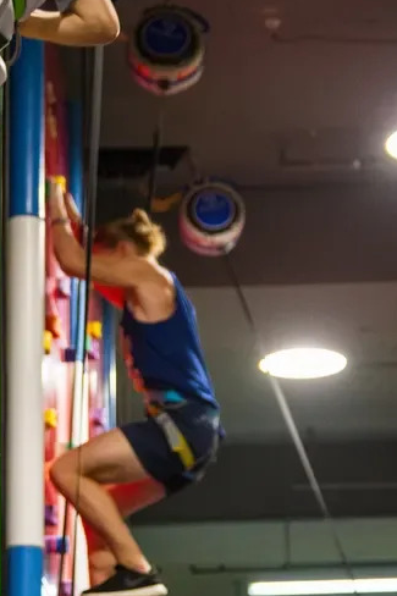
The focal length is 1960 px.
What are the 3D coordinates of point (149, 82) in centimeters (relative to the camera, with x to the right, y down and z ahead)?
(-18, -78, 713)

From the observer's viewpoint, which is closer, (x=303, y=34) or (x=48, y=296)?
(x=48, y=296)

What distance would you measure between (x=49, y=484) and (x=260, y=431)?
5782 mm

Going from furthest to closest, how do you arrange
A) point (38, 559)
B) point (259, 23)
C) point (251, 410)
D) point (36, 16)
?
1. point (251, 410)
2. point (259, 23)
3. point (38, 559)
4. point (36, 16)

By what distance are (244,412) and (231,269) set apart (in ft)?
10.2

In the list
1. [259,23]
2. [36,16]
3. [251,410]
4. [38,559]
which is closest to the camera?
[36,16]

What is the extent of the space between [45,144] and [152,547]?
5984 mm

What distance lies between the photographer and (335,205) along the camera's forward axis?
30.5 feet

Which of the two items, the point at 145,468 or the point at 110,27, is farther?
the point at 145,468

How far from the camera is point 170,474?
5.80 meters

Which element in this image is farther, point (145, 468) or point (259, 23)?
point (259, 23)

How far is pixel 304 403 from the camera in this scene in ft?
37.8

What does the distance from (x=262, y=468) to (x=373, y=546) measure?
83 cm

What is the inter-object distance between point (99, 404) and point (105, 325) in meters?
0.49

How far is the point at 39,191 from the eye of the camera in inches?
227

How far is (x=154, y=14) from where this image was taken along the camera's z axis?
7199 millimetres

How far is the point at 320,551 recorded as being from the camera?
12077 millimetres

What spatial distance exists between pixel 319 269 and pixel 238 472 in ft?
10.4

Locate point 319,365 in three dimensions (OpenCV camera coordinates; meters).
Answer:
(0.60, 0.34, 9.83)

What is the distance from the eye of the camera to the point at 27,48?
604 cm

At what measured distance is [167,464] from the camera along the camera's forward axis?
5.79 meters

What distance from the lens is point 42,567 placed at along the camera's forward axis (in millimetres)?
5562

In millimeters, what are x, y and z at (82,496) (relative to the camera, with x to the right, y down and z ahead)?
(-332, 569, 5597)
